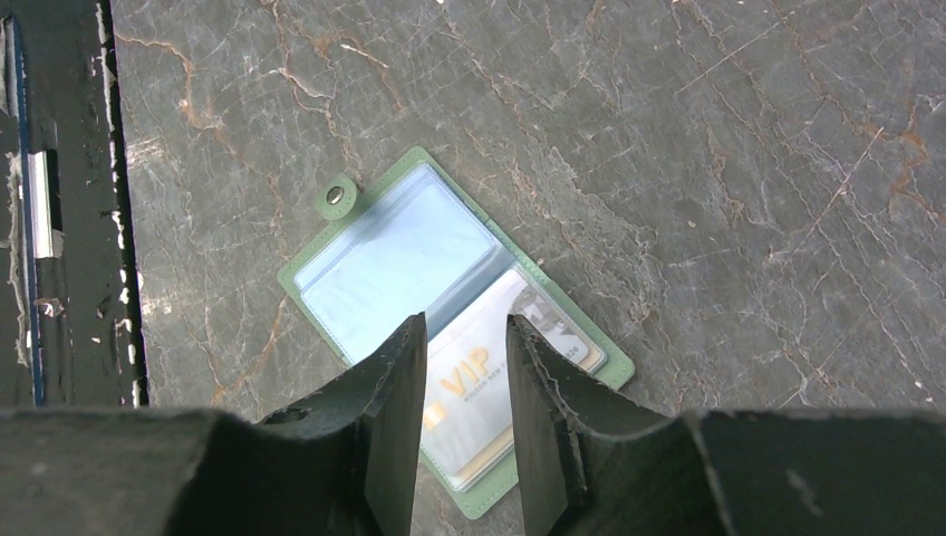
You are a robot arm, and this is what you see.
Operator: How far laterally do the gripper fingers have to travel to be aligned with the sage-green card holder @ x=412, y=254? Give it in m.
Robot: 0.028 m to the left
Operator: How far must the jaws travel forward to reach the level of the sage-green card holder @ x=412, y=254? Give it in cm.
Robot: Around 7.8 cm
